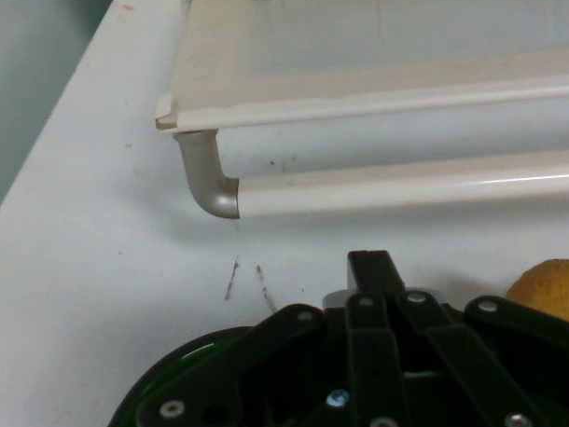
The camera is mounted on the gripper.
What distance is pixel (x=173, y=273) from the camera at?
37.0 cm.
How distant is pixel (x=505, y=260) from pixel (x=170, y=153)?
23.6 cm.
Which has the lower depth value, pixel (x=421, y=299) or pixel (x=419, y=241)?
Pixel (x=421, y=299).
For this image, is pixel (x=28, y=254) less than 50 cm away from the camera? Write 1 for yes and 0 for no.
1
